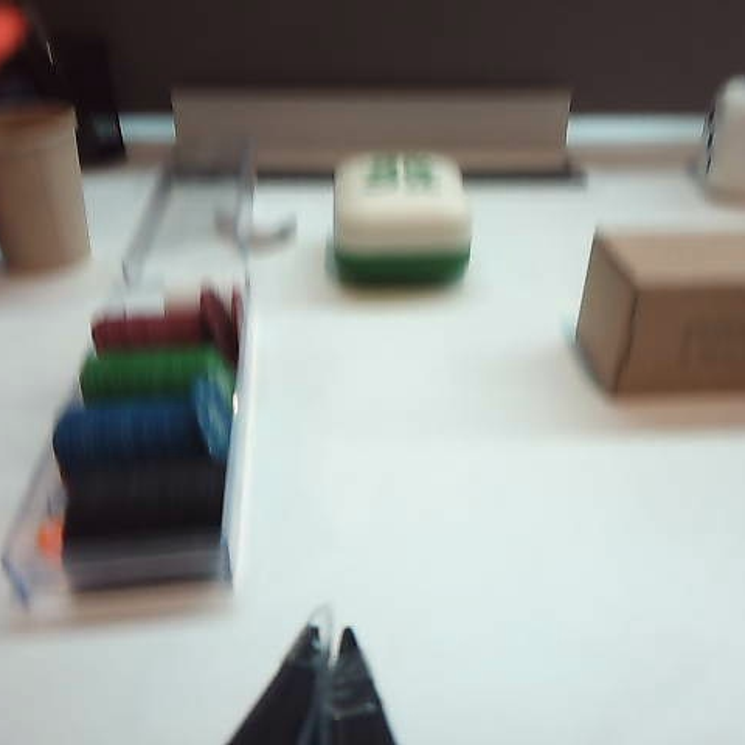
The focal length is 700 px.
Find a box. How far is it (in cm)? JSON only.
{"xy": [686, 311], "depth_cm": 32.5}
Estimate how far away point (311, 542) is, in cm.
27.5
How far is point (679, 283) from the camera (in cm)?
31.8
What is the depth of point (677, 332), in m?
0.33
